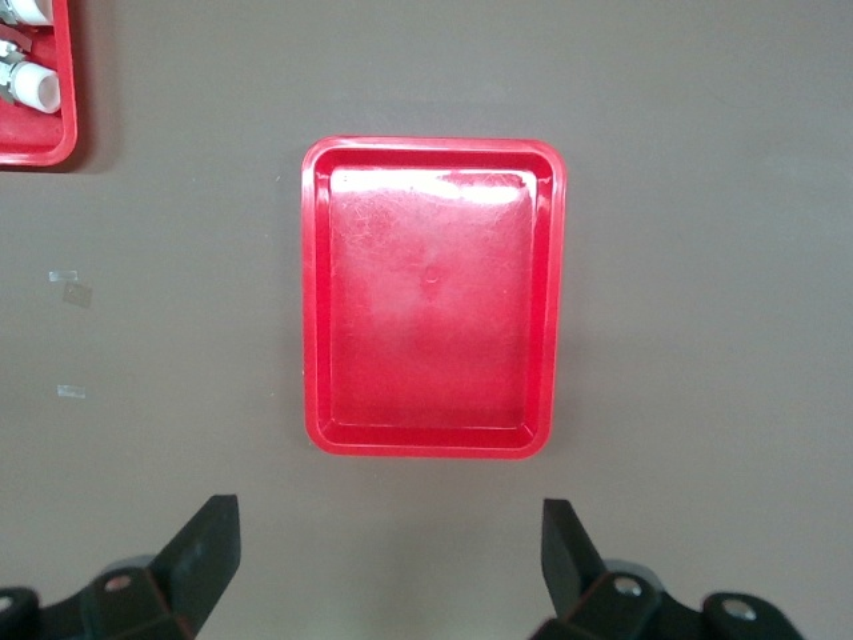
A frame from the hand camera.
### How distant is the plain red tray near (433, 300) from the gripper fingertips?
15.9 in

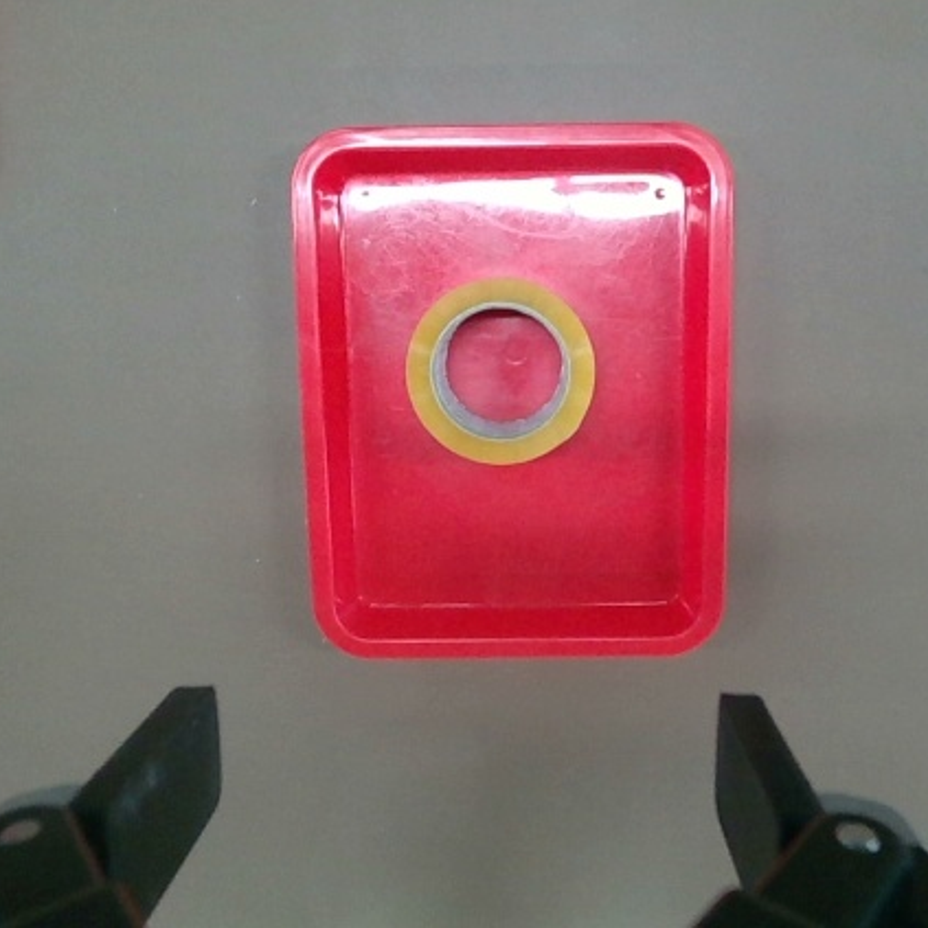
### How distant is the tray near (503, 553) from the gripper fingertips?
16.0 in

